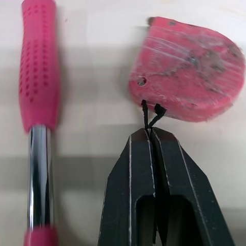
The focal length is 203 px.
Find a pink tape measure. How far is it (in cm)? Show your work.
Pixel: (190, 77)
Edge pixels: (138, 54), (240, 91)
Apparent size = sqrt((240 - 138)^2 + (91 - 54)^2) = 109 px
Actual size ≈ 5.3 cm
Depth = focal length * actual size / apparent size = 203 * 5.3 / 109 = 9.9 cm
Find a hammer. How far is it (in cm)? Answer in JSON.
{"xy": [39, 77], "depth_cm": 10.8}
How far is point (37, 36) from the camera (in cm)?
12.1
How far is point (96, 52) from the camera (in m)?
0.122
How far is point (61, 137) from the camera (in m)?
0.100
